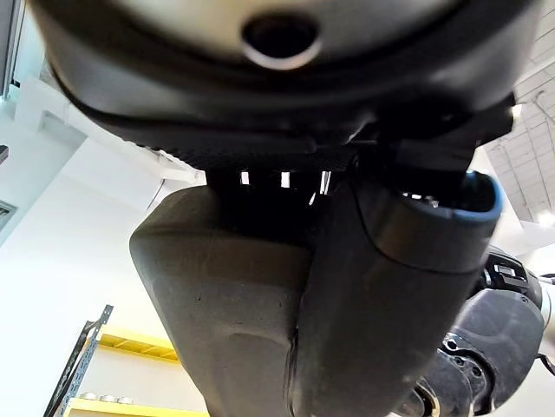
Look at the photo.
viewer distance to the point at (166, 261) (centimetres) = 9.0
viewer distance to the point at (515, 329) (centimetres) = 20.8
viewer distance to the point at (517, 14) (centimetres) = 4.1
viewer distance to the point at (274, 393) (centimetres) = 10.8
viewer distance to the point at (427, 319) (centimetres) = 6.3
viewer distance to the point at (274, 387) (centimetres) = 10.6
